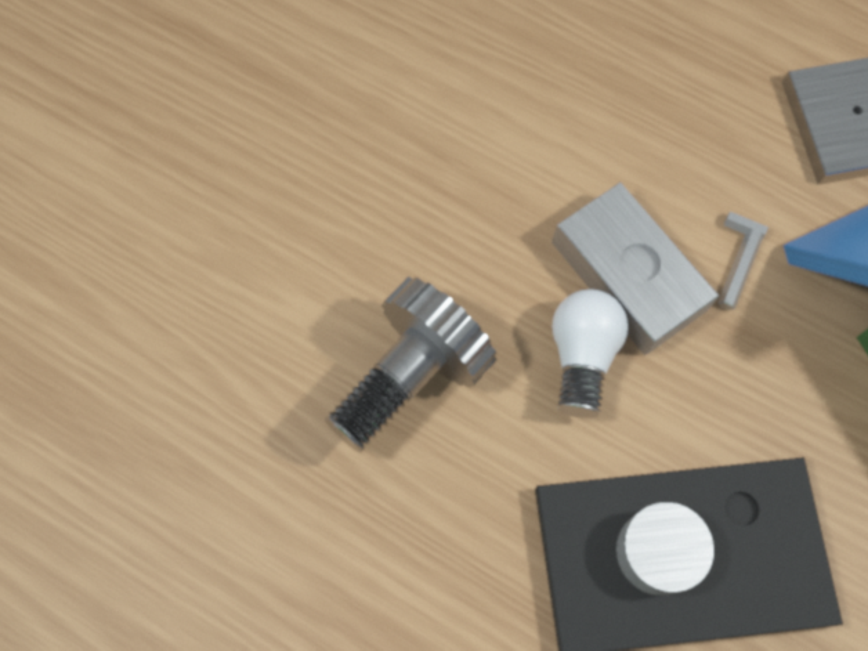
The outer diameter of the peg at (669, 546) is 3cm.
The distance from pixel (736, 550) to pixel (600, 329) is 10cm.
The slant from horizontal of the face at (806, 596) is 0 degrees.
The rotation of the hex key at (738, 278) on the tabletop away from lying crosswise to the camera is 65 degrees.
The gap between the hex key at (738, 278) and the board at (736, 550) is 6cm.
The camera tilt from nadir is 19 degrees.
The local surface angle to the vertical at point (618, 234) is 90 degrees.
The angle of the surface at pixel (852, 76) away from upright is 90 degrees.
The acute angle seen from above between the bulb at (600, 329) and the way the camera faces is 6 degrees.
